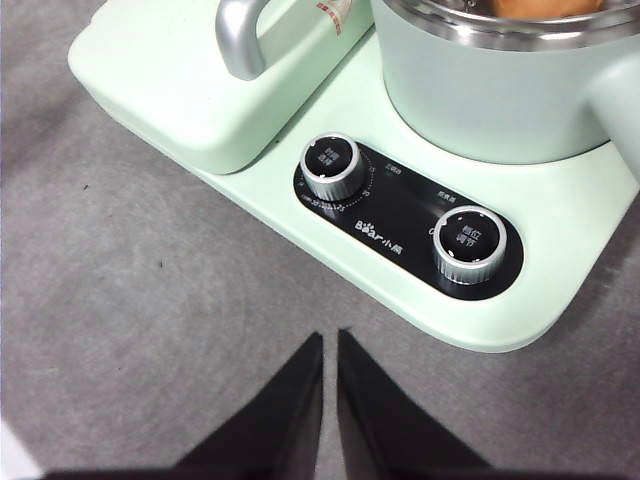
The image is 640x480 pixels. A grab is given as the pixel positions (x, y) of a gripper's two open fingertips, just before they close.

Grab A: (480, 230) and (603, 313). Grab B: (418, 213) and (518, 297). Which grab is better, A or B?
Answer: B

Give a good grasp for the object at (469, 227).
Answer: [[411, 240], [526, 260]]

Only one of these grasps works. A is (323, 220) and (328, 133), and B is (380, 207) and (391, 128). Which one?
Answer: A

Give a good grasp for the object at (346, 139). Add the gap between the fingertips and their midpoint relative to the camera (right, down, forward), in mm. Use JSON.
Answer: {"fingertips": [[333, 129], [347, 219]], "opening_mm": 61, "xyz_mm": [7, -38, 255]}

